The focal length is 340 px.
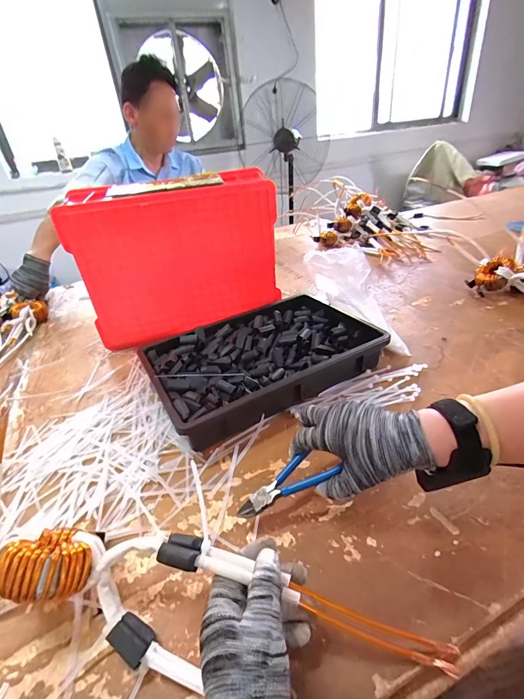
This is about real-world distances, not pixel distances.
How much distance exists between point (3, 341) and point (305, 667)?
847 mm

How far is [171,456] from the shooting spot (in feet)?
1.523

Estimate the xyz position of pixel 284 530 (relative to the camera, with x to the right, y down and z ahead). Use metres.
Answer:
(0.024, 0.194, 0.368)

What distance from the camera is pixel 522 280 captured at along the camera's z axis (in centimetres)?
70.3

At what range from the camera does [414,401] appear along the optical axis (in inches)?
20.28

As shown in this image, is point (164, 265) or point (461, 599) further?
point (164, 265)

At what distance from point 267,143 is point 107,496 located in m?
2.550

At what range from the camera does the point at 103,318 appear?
0.681 metres

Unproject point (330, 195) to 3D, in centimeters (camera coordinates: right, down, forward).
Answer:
(26.2, -58.5, 130.0)

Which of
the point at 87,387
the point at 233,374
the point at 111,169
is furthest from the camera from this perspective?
the point at 111,169

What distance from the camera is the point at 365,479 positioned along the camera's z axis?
0.331m

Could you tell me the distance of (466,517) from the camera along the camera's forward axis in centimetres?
36.1

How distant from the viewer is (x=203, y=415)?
440mm

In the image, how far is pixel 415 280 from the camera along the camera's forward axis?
0.874 m

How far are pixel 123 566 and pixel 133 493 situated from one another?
8.2 cm

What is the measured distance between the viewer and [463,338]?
25.07 inches

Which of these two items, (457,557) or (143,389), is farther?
(143,389)

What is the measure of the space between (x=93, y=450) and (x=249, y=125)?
98.24 inches

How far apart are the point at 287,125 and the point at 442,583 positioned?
8.185ft

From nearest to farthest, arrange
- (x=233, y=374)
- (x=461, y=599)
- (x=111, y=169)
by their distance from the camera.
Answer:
(x=461, y=599) < (x=233, y=374) < (x=111, y=169)

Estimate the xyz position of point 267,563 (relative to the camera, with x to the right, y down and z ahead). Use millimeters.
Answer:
(4, 167, 266)

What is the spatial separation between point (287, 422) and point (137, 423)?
22.9 centimetres

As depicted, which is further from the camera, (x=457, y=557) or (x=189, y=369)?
(x=189, y=369)
